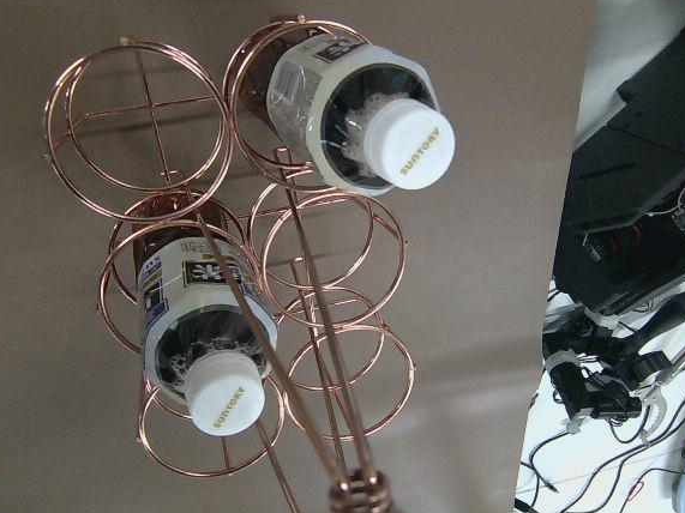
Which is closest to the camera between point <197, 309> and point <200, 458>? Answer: Point <197, 309> sits closer.
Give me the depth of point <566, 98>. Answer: Somewhere near 18.6 inches.
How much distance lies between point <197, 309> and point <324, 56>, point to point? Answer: The distance is about 5.4 inches.
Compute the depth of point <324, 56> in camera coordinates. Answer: The depth is 10.5 inches.
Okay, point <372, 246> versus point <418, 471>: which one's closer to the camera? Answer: That would be point <372, 246>.
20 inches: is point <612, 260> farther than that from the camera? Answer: yes
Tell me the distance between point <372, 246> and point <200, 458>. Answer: Somewhere around 10.7 inches.
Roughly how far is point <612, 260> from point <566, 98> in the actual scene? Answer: approx 8.3 inches
